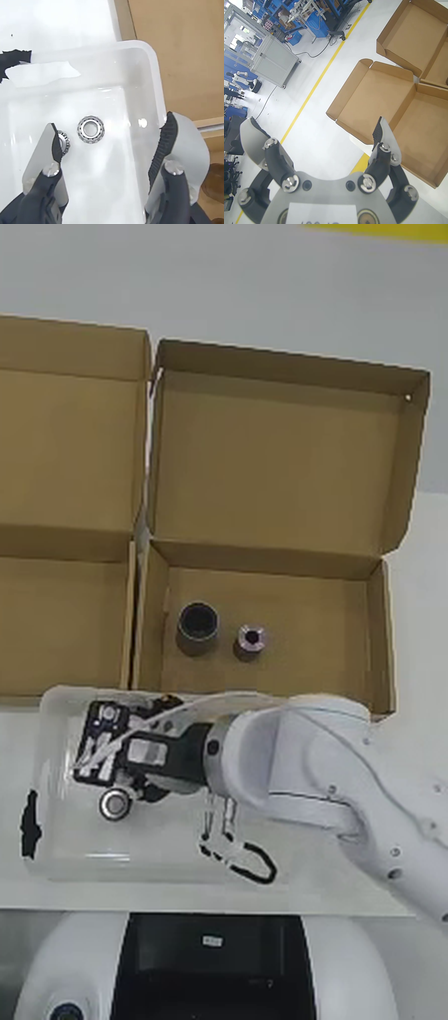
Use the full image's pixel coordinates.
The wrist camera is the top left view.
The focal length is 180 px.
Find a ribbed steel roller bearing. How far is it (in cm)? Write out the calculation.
Pixel: (91, 129)
Edge pixels: (90, 115), (90, 143)
Apparent size = 143 - 115 = 28 px
Real size ≈ 3.7 cm
Distance = focal length * real size / apparent size = 180 * 3.7 / 28 = 23.8 cm
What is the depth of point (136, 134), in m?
0.247
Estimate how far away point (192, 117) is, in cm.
25.2
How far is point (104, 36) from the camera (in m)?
0.262
